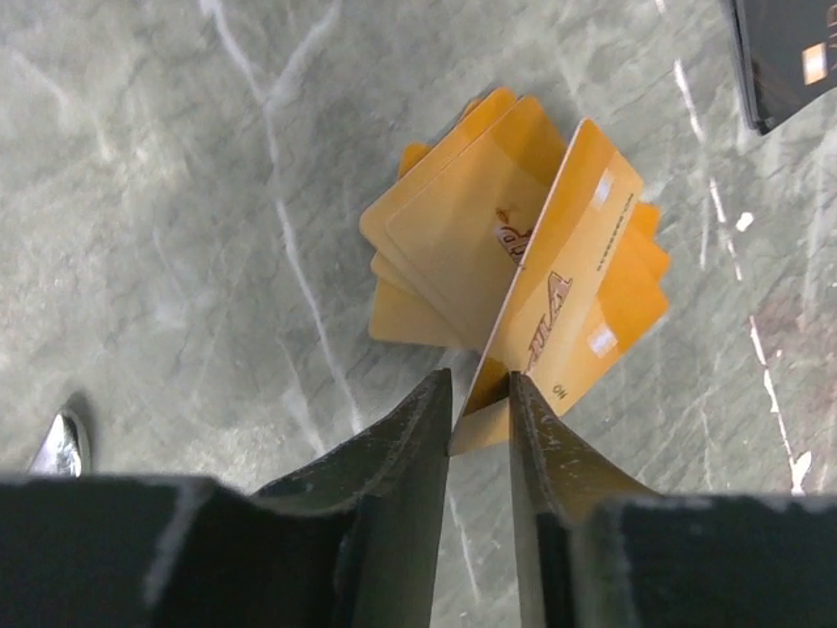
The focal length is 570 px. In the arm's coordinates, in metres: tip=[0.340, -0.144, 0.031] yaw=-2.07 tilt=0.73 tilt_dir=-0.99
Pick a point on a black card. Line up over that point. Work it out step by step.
Black card: at (811, 39)
Where the gripper would land: (480, 383)
Offset right in the image ≈ 0.118 m
Offset up in the image ≈ 0.097 m
Image right, in the arm's axes = (cos(yaw), sin(yaw)) = (cos(-2.07), sin(-2.07)) = (-0.479, -0.878)
Image up, in the arm's axes = (-sin(yaw), cos(yaw)) = (0.878, -0.479)
Move = offset right × image right + offset up × image up = 0.118 × (-0.479, -0.878) + 0.097 × (0.878, -0.479) = (0.029, -0.150) m
Goal = tip + move = (0.340, -0.144) + (0.029, -0.150) = (0.369, -0.294) m
Distance to move = √(0.029² + (-0.150)²) = 0.153 m
Lined up already (within 0.02 m)? 0.153 ≥ 0.02, so no
